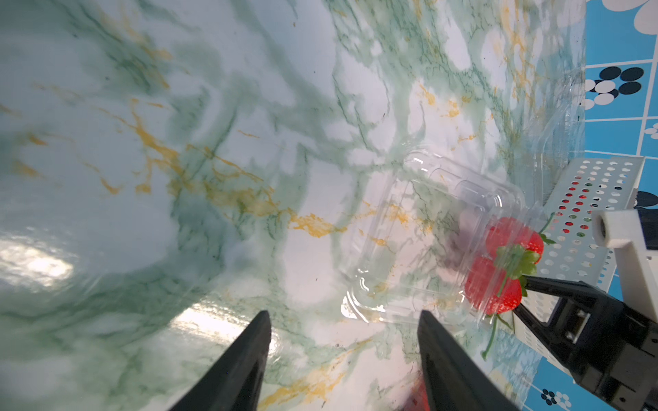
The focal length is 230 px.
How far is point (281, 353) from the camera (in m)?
0.13
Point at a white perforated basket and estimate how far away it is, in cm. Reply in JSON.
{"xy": [597, 183], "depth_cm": 36.5}
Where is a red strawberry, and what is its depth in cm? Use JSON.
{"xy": [506, 300], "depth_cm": 22.0}
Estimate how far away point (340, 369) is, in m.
0.17
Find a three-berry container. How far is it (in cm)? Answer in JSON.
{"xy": [419, 261], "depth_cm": 19.9}
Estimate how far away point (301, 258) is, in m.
0.13
